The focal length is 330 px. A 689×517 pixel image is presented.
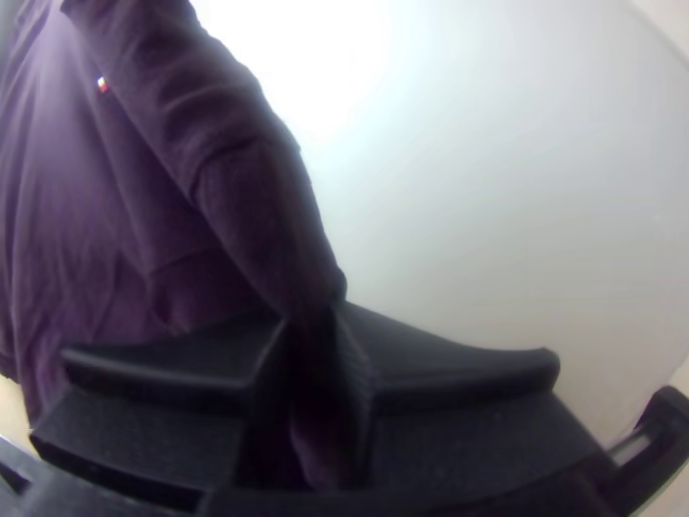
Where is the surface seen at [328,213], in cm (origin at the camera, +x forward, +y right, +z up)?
(64.5, -3.1, 8.9)

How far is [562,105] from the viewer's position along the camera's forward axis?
45.6 centimetres

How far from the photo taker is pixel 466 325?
61.0 centimetres

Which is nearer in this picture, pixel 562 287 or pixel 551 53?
pixel 551 53

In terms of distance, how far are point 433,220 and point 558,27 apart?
476 mm

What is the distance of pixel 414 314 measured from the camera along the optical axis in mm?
636

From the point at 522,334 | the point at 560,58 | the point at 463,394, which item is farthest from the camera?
the point at 522,334

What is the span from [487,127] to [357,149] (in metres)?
0.252

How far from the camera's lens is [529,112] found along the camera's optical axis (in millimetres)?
481

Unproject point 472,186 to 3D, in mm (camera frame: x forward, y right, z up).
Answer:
(554, 233, 125)

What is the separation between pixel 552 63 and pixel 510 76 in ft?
0.322

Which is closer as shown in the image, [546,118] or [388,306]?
[546,118]

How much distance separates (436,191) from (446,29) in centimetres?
31.5

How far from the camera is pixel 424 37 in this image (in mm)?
506

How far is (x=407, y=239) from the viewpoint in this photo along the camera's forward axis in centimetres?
61.2

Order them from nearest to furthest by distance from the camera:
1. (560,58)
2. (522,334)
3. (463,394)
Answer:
(463,394) → (560,58) → (522,334)

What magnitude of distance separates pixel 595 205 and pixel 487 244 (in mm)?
240

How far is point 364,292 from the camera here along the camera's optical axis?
2.155ft

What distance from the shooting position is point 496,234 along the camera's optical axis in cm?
56.0

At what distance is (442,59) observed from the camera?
0.508 meters

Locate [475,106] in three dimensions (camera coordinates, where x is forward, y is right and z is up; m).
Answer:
(0.512, 0.241, 0.263)

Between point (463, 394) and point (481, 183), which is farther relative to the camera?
point (481, 183)

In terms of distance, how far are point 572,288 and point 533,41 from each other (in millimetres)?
473
